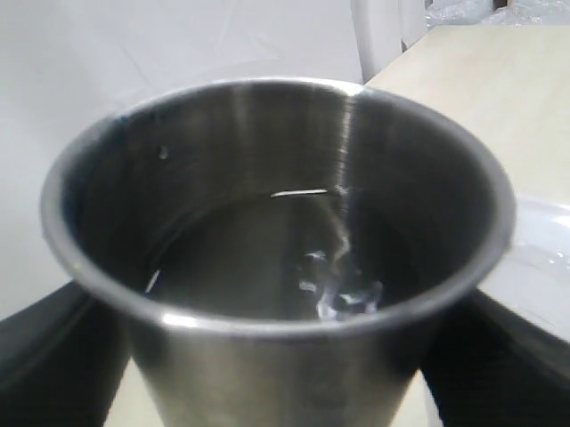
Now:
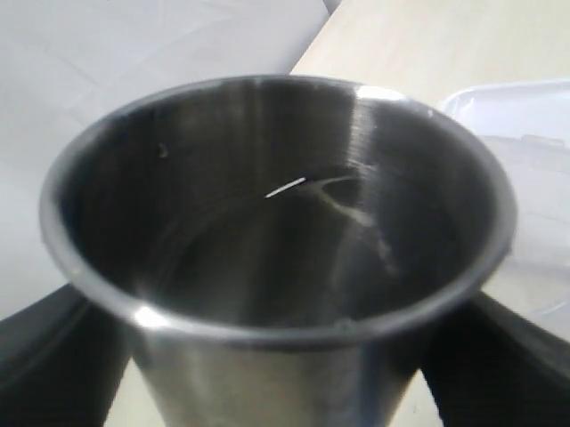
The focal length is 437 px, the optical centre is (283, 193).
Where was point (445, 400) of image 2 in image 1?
on the gripper
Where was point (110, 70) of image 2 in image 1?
[164, 75]
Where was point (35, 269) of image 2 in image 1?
[35, 239]
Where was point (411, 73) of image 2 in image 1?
hidden
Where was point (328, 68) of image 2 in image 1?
hidden
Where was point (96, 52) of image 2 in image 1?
[157, 55]
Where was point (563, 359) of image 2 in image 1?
on the gripper
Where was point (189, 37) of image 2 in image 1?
[239, 67]
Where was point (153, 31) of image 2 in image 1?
[211, 52]
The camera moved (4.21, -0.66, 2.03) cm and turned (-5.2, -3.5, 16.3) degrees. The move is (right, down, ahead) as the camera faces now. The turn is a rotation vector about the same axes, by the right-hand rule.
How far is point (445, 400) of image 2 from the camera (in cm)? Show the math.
In image 1: it moves with the camera, so can't triangulate
Depth ≈ 10.0 cm
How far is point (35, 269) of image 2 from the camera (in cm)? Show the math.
In image 1: (35, 239)
Lens distortion: small
With the camera's turn undone = (35, 239) rotated by (5.2, 3.5, -16.3) degrees = (88, 260)
Parallax in x = 88 − 35 = 53 px
Pixels from centre = 88 − 283 = -195 px
Depth = (focal length × move right − pixels from centre × move ahead) ÷ parallax = (437 × 4.21 − (-195) × 2.03) ÷ 53 = (1839.77 − (-395.85)) ÷ 53 = 2235.62 ÷ 53 = 42.2 cm
